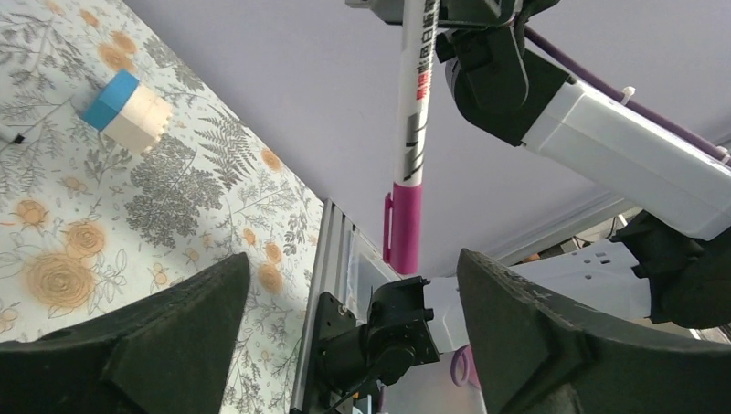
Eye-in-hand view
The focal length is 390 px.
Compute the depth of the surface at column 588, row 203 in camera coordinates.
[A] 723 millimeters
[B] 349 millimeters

[A] 723 millimeters

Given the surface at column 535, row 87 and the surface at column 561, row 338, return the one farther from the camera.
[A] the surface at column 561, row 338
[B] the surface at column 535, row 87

[B] the surface at column 535, row 87

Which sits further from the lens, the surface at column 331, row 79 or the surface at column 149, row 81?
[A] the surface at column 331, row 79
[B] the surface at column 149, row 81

[A] the surface at column 331, row 79

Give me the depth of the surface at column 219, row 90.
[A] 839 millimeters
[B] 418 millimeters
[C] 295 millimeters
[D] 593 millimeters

[D] 593 millimeters

